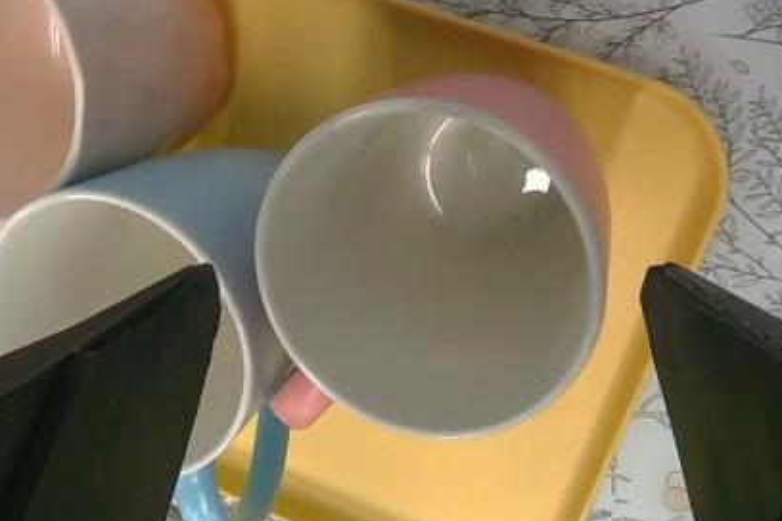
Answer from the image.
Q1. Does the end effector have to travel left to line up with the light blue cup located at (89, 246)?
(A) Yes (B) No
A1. A

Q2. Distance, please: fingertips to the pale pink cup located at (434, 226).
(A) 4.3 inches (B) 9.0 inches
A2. A

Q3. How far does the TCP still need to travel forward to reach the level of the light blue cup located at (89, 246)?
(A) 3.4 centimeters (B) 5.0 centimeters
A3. B

